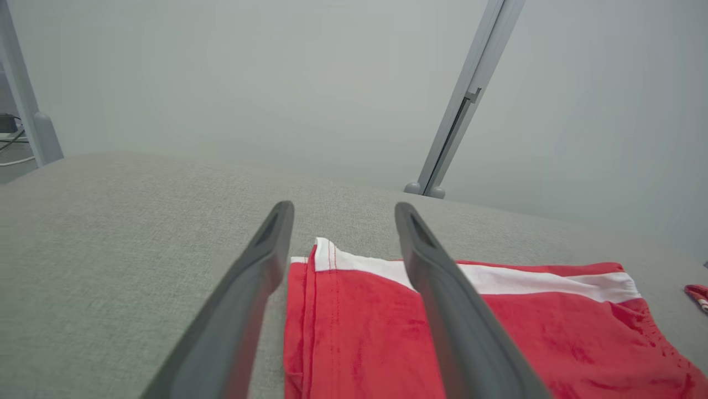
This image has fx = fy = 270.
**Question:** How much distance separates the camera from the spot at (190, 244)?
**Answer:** 0.245 m

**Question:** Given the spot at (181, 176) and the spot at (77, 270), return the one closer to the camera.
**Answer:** The spot at (77, 270)

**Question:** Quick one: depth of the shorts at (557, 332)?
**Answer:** 0.217 m

